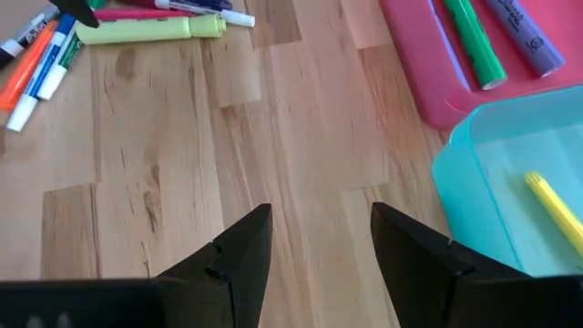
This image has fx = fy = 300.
In the gripper's own coordinates, how far up or down is the purple marker @ (539, 50) from its approach axis? Report lengths in m.
=> 0.058 meters up
In the gripper's own coordinates, how far up or down is the pink tray @ (446, 100) from its approach axis? Report lengths in m.
=> 0.027 meters up
In the gripper's own coordinates, how far up or down is the green marker @ (486, 64) from its approach axis? Report lengths in m.
=> 0.048 meters up
In the gripper's own coordinates, how far up or down is the pink marker @ (112, 14) from its approach axis? Report lengths in m.
=> 0.088 meters up
can u tell if the purple marker @ (539, 50) is left or right of gripper
=> right
teleop check: sideways distance from claw to the pink marker @ (112, 14)? Report lengths in m.
=> 0.173 meters left
Still short of the pink tray @ (446, 100) after the jaws advance 0.06 meters straight ahead? Return a boolean.
=> true
